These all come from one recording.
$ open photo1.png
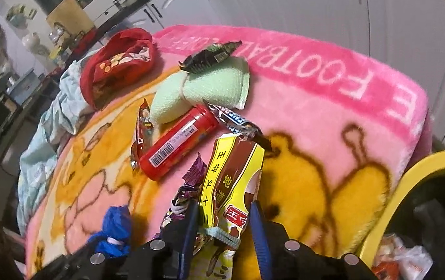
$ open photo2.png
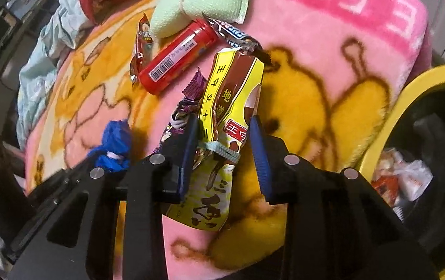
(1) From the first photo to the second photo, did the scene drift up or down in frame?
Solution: up
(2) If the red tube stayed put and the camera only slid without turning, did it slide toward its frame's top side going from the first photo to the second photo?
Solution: no
